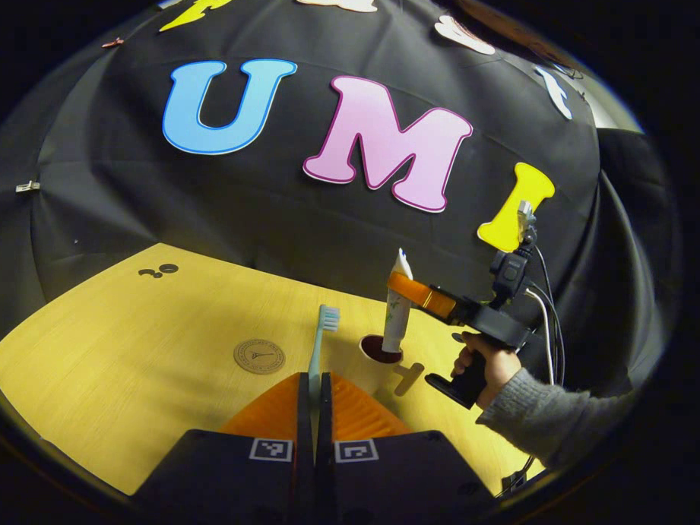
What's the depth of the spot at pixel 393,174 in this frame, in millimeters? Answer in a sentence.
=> The spot at pixel 393,174 lies at roughly 528 mm from the camera.
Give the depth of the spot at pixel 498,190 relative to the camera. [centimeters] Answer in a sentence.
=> Looking through the camera, the spot at pixel 498,190 is about 54.8 cm away.
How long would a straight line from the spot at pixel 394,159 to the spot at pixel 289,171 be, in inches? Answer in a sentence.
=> Measured in 3D, the distance from the spot at pixel 394,159 to the spot at pixel 289,171 is 9.5 in.
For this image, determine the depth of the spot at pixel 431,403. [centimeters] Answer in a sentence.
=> The estimated depth of the spot at pixel 431,403 from the camera is 35.8 cm.
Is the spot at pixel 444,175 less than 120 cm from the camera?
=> Yes.
